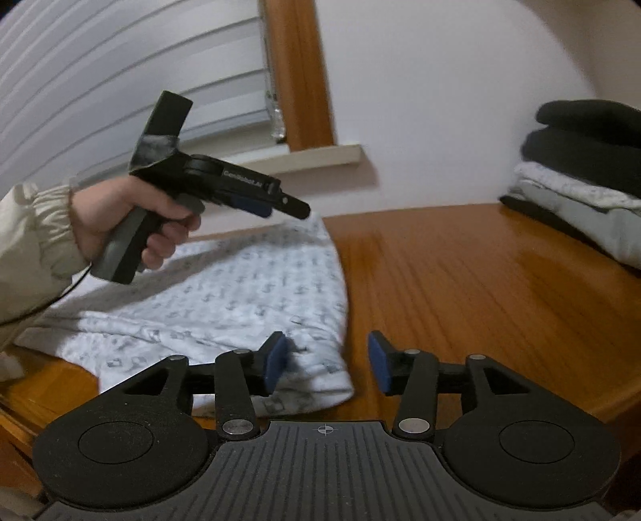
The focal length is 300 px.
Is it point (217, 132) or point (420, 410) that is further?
point (217, 132)

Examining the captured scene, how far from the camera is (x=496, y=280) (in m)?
0.242

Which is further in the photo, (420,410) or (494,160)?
(494,160)

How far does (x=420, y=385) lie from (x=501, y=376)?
2.8 cm

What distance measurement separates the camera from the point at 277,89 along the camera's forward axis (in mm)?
437

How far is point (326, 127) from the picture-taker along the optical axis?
438 mm

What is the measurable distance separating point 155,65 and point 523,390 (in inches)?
28.45

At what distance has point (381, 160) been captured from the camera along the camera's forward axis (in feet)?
1.562

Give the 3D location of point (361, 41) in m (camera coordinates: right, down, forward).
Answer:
(0.057, -0.397, 0.393)

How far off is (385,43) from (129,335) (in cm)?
55.3

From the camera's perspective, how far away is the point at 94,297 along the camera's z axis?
0.893 feet

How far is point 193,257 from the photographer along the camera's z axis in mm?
338

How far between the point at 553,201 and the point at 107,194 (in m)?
0.546

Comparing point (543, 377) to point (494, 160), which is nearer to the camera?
point (543, 377)

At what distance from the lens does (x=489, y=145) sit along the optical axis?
461 mm

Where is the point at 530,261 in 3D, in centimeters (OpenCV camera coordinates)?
(21.8, -1.5, 26.8)

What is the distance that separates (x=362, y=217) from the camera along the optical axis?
47.7 centimetres
